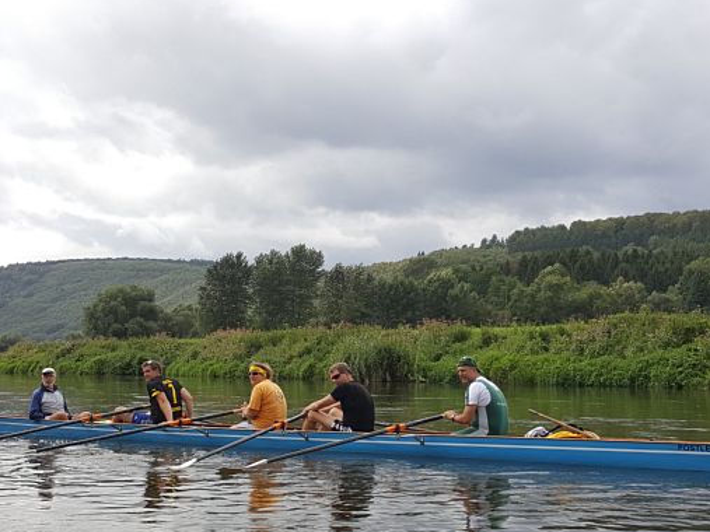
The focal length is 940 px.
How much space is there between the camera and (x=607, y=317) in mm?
43173

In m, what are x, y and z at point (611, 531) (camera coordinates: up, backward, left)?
(-3.03, -10.51, -2.93)

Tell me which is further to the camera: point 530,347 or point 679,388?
point 530,347

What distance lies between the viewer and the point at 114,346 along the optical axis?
218 ft

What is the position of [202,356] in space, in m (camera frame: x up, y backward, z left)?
(-5.56, -57.19, 9.33)

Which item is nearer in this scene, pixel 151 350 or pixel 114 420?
pixel 114 420

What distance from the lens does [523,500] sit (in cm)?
1268

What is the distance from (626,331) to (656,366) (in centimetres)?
299

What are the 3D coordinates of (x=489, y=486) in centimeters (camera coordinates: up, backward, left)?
(-332, -1391, -202)

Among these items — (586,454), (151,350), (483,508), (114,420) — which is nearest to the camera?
(483,508)

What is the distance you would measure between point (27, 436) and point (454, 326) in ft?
96.7

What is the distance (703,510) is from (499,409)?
503 centimetres

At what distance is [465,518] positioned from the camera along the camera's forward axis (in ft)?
37.4

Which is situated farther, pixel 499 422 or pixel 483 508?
pixel 499 422

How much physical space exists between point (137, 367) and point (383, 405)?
35111 mm

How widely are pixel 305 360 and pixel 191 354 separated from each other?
42.0 feet

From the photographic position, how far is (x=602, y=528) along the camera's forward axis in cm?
1067

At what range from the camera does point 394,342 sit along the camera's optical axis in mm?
44496

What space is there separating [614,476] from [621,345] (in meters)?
26.8

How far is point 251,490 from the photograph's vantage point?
1392 centimetres

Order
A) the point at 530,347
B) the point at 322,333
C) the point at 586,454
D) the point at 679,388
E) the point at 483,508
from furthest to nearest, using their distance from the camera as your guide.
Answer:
the point at 322,333, the point at 530,347, the point at 679,388, the point at 586,454, the point at 483,508

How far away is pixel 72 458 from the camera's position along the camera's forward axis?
1849 centimetres

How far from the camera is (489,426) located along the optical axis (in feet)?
53.7
